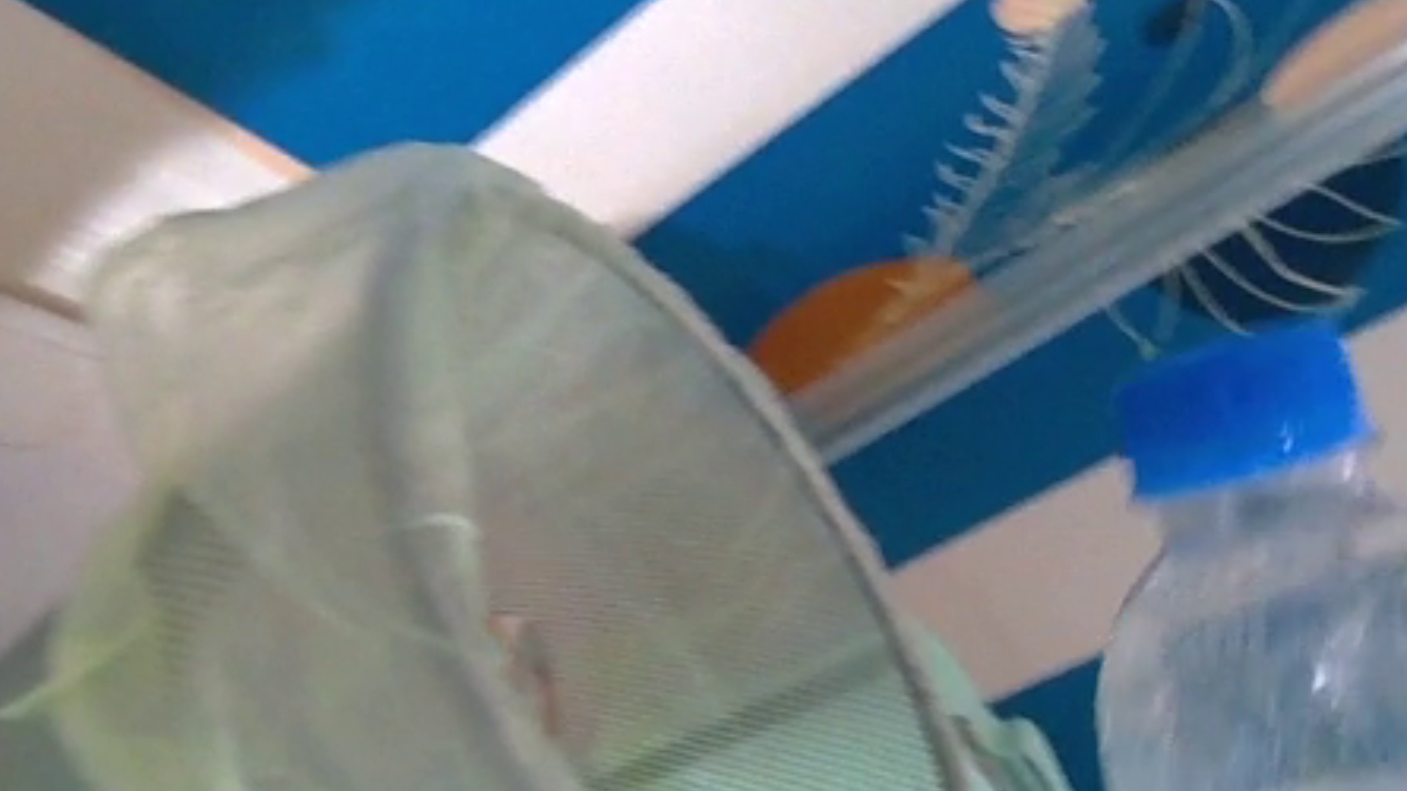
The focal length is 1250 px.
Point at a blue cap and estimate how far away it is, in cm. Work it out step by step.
Location: (1237, 409)
Edges: (1124, 442), (1352, 376)
Apparent size = sqrt((1352 - 1124)**2 + (442 - 376)**2) = 237 px
True size ~ 3.0 cm
Distance from the camera = focal length * true size / apparent size = 1250 * 3.0 / 237 = 15.8 cm
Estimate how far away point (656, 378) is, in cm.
43.2
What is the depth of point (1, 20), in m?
0.476
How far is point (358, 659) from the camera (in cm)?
23.2
